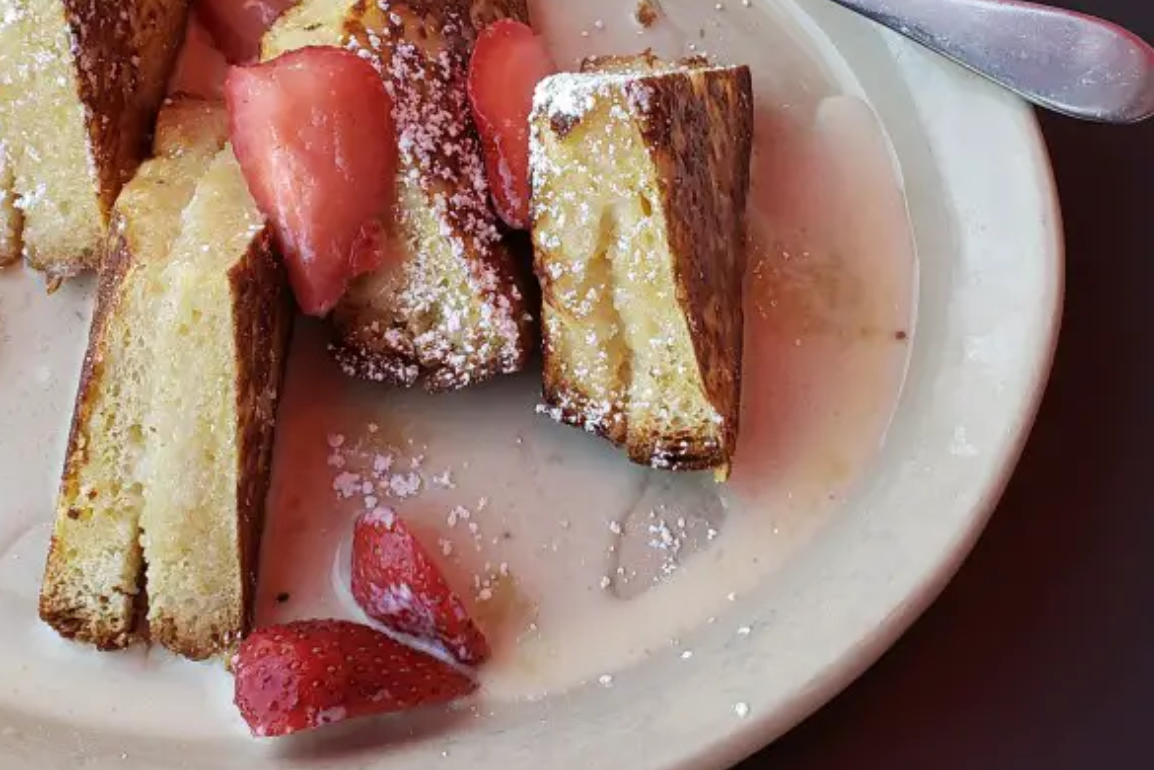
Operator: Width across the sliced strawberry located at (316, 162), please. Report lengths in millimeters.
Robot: Roughly 27mm.
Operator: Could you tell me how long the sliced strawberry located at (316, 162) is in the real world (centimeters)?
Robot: Looks like 4.5cm.
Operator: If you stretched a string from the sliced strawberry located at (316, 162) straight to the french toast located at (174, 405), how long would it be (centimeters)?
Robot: Estimated: 4.9cm.
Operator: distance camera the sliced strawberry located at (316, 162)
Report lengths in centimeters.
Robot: I'd say 39.1cm.
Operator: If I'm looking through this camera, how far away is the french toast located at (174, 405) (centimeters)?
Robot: Its depth is about 37.8cm.
